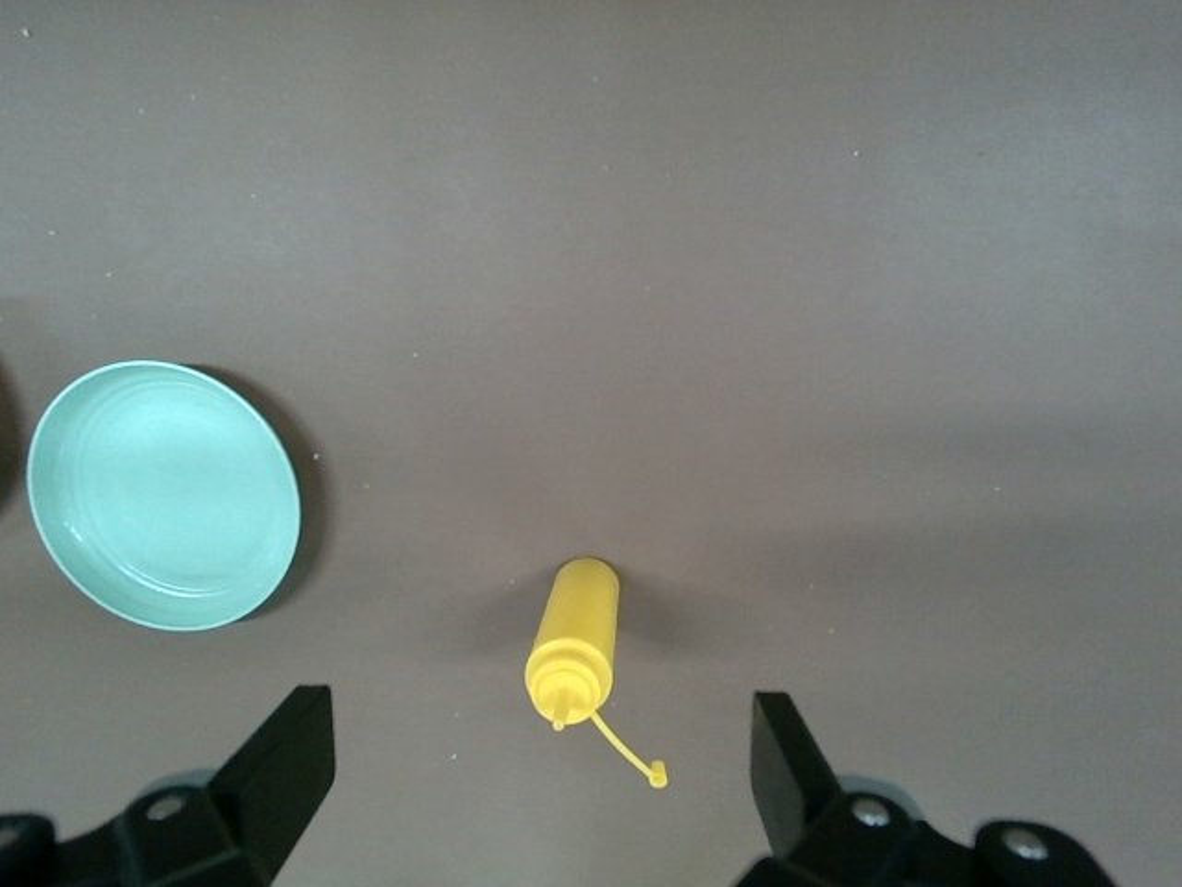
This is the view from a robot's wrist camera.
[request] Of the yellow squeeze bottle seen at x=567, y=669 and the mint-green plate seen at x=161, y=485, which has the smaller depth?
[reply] the yellow squeeze bottle
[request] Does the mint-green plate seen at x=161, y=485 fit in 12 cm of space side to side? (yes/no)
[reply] no
